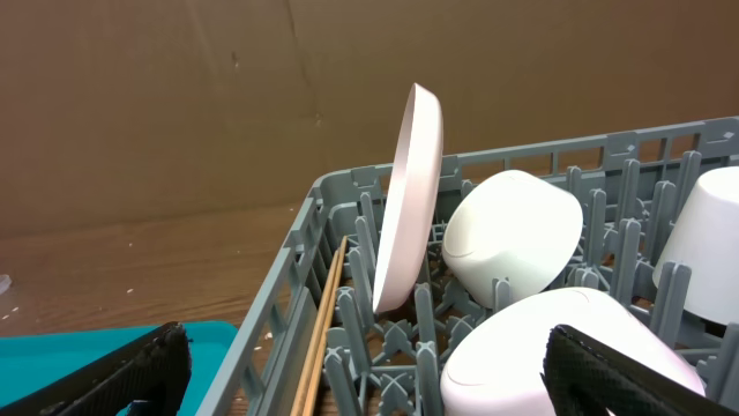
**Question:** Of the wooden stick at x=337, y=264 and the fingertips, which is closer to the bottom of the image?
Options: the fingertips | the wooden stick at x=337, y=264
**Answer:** the fingertips

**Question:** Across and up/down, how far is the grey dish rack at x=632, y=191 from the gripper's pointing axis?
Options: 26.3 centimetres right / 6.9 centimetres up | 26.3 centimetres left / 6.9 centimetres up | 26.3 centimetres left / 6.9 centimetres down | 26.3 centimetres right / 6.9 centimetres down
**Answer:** 26.3 centimetres right / 6.9 centimetres down

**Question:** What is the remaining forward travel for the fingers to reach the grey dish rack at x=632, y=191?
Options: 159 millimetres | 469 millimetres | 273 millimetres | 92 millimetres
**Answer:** 273 millimetres

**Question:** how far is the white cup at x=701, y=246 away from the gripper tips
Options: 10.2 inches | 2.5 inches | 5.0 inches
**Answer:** 10.2 inches

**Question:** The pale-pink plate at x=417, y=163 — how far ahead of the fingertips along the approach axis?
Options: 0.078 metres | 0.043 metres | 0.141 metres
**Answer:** 0.141 metres

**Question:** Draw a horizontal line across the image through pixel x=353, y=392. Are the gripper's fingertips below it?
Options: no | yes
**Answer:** no

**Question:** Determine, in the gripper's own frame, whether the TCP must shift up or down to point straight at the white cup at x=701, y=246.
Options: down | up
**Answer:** down

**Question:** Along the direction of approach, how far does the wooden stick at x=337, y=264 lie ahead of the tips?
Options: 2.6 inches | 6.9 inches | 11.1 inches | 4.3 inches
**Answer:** 11.1 inches

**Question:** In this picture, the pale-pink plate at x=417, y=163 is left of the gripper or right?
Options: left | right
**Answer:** right

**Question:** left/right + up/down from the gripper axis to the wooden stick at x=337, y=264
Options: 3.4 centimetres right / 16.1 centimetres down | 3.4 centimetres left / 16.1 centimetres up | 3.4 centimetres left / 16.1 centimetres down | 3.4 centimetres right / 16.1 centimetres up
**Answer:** 3.4 centimetres left / 16.1 centimetres down

